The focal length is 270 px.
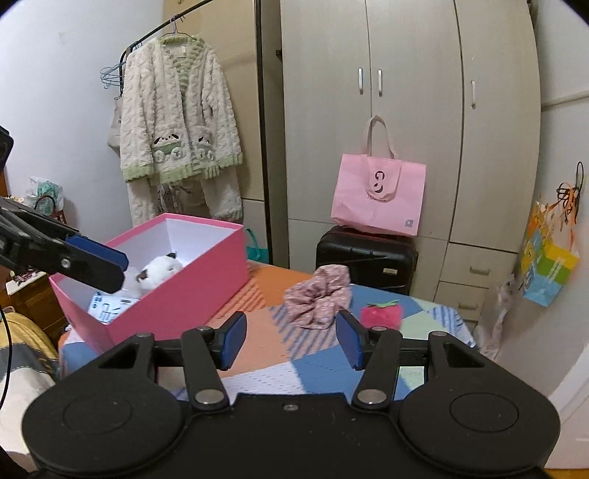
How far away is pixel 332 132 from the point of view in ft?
3.189

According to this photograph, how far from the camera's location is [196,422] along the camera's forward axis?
47 mm

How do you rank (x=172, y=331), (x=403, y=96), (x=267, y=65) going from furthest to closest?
(x=267, y=65), (x=403, y=96), (x=172, y=331)

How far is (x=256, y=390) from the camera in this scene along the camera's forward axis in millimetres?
295

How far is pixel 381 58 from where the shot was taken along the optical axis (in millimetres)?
766

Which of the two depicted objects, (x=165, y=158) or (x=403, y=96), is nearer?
(x=403, y=96)

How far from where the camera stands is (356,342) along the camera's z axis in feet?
0.346

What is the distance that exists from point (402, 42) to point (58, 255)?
43.67 inches

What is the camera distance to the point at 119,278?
139 millimetres

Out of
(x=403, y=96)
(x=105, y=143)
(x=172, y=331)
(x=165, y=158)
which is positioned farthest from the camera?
(x=105, y=143)

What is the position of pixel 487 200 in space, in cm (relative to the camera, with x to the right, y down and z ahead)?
(75.7, -21.5, 83.4)

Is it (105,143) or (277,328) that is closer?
(277,328)

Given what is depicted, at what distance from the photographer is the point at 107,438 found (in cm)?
3.5

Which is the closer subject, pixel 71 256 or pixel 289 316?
pixel 71 256

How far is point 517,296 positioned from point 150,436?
4.030 feet

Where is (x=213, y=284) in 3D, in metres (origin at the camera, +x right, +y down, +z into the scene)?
(-0.115, 0.042, 0.405)

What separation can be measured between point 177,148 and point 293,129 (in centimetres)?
47.1

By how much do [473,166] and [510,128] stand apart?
228 millimetres

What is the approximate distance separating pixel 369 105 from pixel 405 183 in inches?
12.66

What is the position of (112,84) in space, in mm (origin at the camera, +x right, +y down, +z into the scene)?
(-899, -869, 970)

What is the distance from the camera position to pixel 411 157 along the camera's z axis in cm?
89.7

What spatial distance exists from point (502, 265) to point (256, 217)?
1219 millimetres

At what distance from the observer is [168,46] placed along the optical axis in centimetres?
79.4
